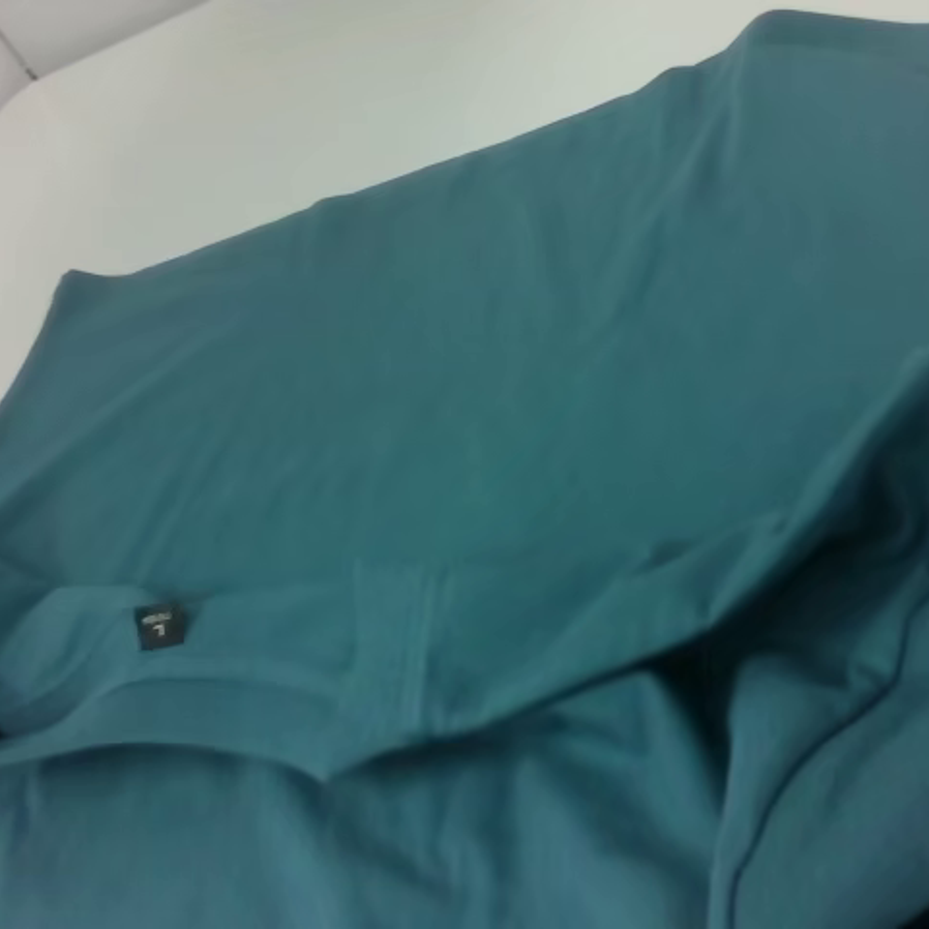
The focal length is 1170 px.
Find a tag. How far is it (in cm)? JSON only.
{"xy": [163, 620], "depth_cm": 42.4}
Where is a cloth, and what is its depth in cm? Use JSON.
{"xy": [589, 494], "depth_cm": 37.1}
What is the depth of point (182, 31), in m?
0.99
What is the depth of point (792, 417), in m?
0.35
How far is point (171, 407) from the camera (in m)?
0.55
